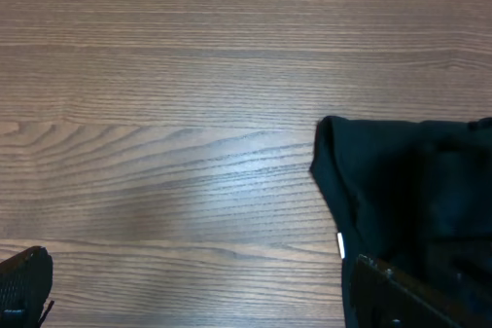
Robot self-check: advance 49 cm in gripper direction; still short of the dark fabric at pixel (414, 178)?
no

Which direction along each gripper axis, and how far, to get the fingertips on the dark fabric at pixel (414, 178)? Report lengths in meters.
0.221 right, 0.096 down and 0.214 forward

